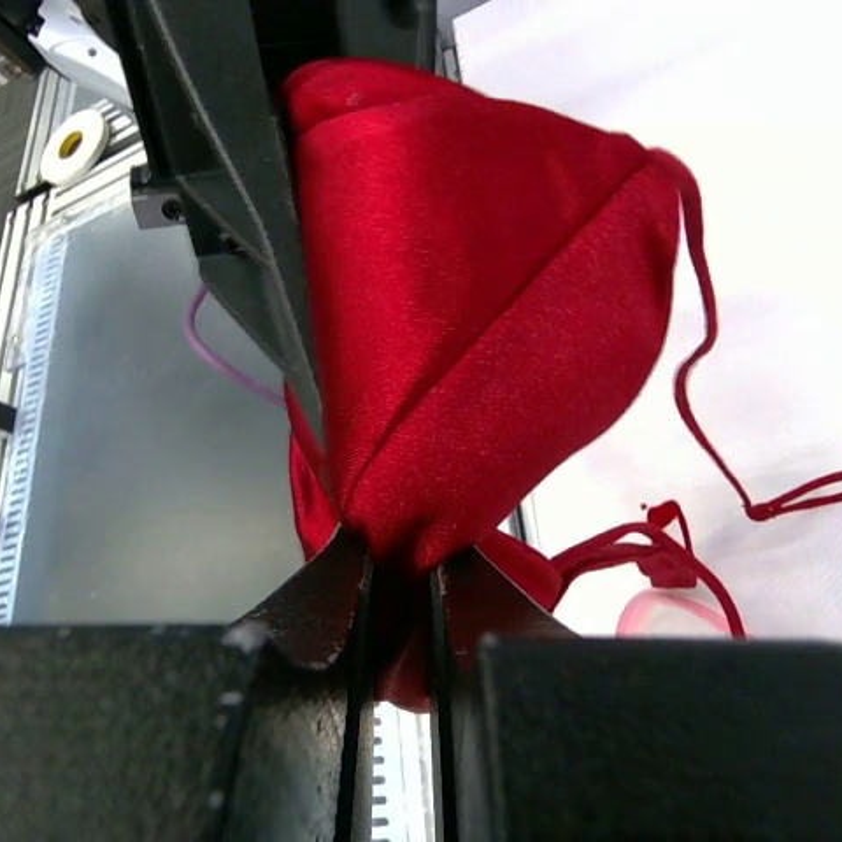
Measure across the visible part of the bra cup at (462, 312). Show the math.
Real size: about 5.8 cm
Edges: (313, 314), (669, 310)
Size in pixels = sqrt((669 - 313)^2 + (314 - 310)^2) = 356 px
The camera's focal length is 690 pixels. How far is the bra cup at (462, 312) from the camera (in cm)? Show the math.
Distance = focal length * real size / size in pixels = 690 * 5.8 / 356 = 11.2 cm
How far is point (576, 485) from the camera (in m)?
0.42
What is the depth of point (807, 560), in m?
0.35
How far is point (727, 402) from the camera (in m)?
0.40
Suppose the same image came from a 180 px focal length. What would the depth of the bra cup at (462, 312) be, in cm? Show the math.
Distance = focal length * real size / size in pixels = 180 * 5.8 / 356 = 2.9 cm
